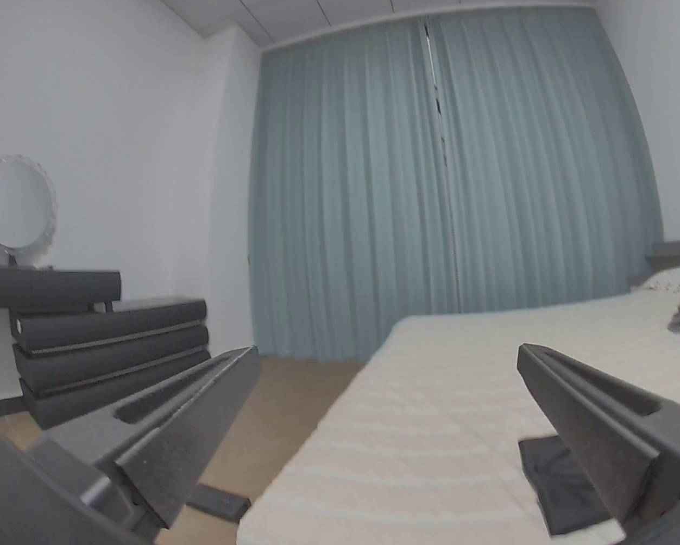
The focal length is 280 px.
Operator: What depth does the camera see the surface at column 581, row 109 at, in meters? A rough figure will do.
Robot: 1.4 metres from the camera.
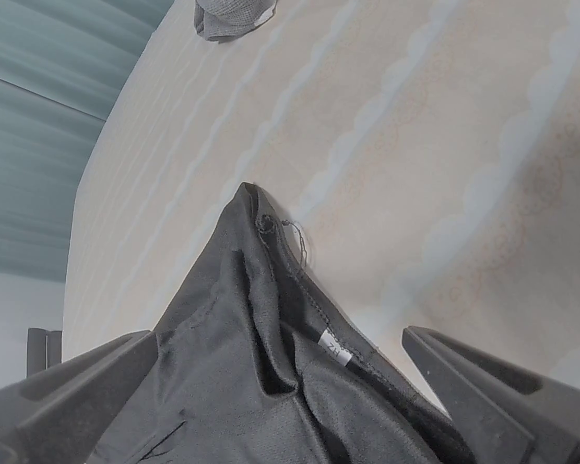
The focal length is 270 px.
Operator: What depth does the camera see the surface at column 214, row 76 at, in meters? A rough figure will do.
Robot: 0.3 metres from the camera.
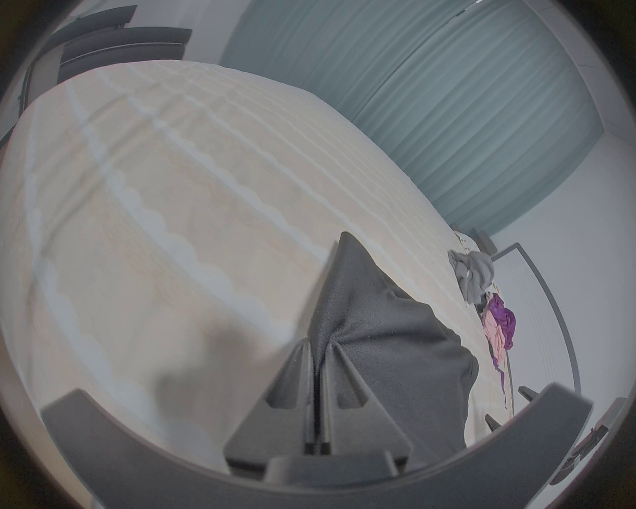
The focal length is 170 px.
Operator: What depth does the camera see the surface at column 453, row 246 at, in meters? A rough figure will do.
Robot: 0.7 metres from the camera.
